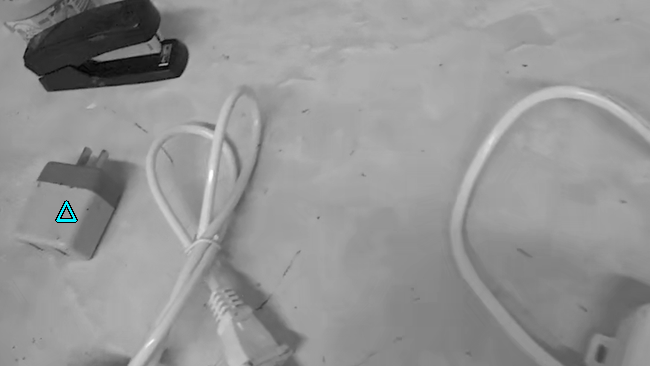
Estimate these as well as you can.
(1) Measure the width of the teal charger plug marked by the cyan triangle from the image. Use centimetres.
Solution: 4.7
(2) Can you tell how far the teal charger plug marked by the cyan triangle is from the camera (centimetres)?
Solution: 27.8
